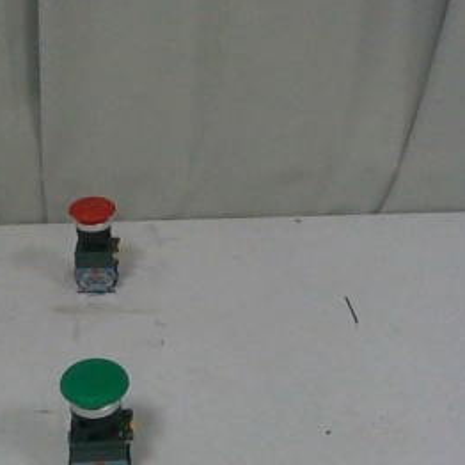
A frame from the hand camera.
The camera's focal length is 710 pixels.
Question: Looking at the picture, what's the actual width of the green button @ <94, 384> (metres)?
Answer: 0.038 m.

